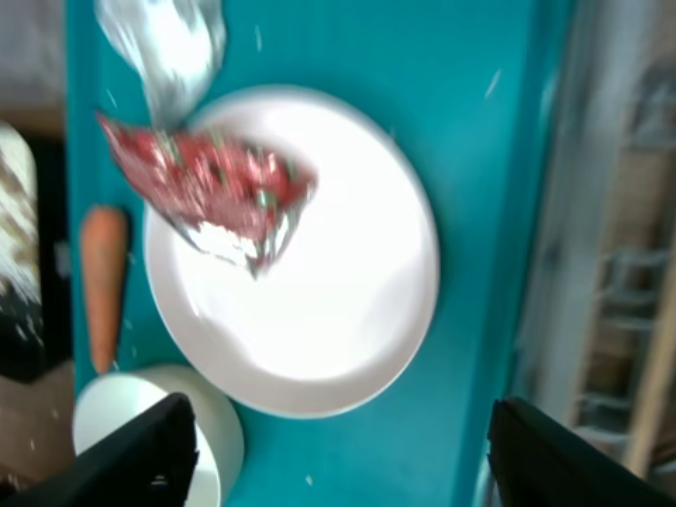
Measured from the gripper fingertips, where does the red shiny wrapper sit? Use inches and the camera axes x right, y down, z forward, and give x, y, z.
(-2.5, -2.8, 6.2)
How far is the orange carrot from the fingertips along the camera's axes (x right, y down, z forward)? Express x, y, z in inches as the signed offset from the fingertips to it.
(-6.3, -1.9, 8.3)
